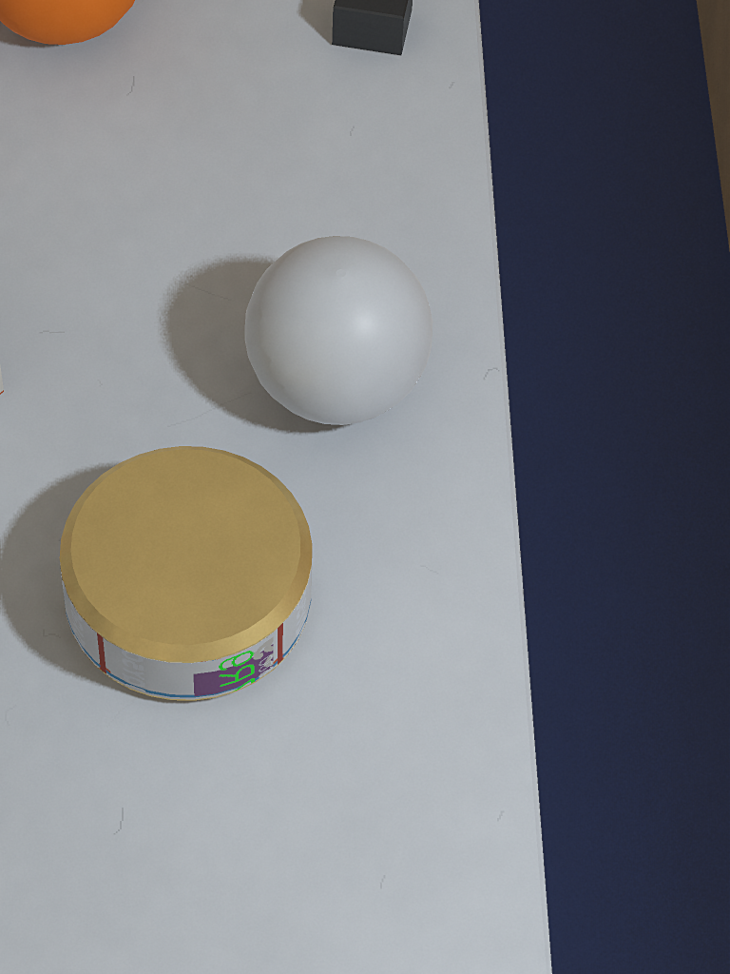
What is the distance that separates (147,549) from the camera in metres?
0.922

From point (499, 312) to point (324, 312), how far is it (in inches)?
4.10

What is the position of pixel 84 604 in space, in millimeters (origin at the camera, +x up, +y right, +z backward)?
(-39, -93, -912)

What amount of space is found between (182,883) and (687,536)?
109.3 centimetres

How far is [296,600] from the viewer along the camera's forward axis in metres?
0.917

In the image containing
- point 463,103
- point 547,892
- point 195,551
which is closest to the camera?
point 195,551

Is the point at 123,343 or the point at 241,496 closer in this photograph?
the point at 241,496

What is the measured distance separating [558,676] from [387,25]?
87.1cm

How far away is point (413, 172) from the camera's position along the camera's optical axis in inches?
41.68

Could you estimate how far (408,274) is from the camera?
0.964 metres

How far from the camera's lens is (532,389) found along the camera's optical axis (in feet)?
6.593

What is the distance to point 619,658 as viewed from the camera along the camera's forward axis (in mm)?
1890

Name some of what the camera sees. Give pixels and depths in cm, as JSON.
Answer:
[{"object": "ball", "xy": [338, 330], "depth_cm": 94.3}]

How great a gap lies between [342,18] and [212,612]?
0.930 feet

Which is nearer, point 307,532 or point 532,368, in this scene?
point 307,532

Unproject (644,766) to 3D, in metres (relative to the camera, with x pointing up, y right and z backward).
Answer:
(-0.187, 0.188, -1.846)

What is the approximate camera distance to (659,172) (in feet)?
6.968

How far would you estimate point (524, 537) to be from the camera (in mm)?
1940
